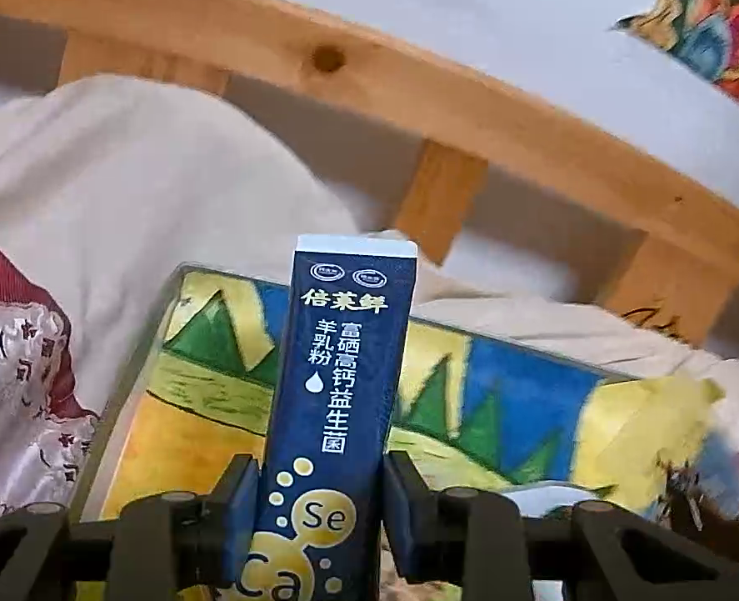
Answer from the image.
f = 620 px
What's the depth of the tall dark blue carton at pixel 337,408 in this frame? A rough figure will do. ~144 millimetres.
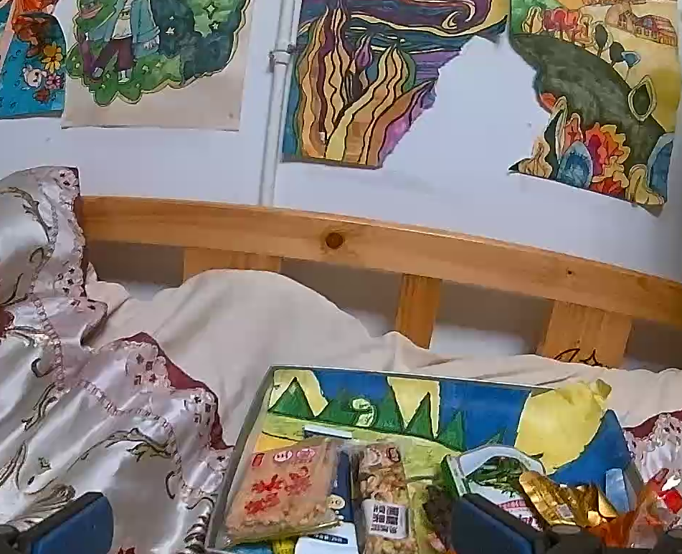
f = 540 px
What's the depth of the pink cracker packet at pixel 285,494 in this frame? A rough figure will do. ~351 millimetres.
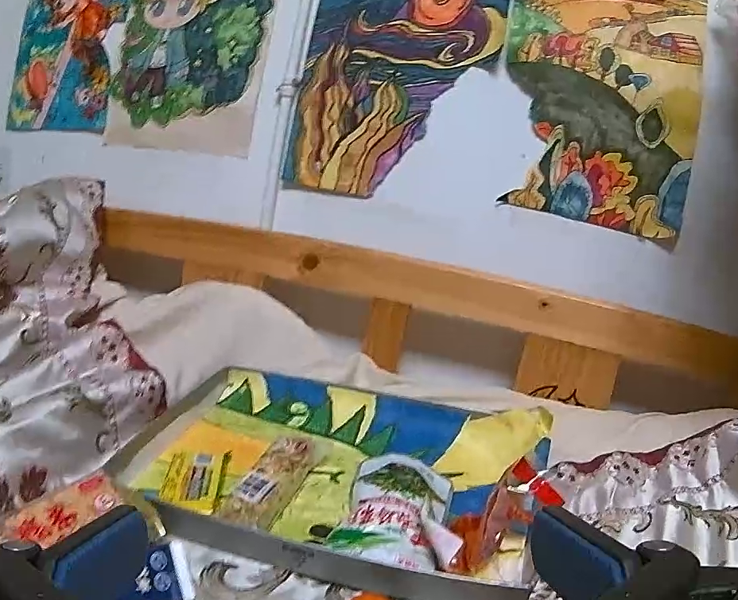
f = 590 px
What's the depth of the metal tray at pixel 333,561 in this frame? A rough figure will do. ~388 millimetres.
